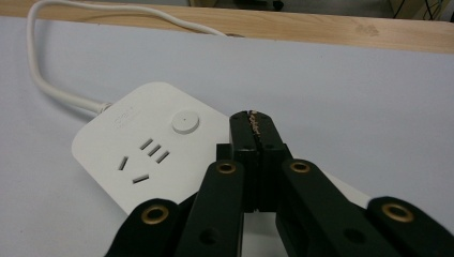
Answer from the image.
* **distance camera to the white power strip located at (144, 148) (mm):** 116
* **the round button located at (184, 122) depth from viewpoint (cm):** 12
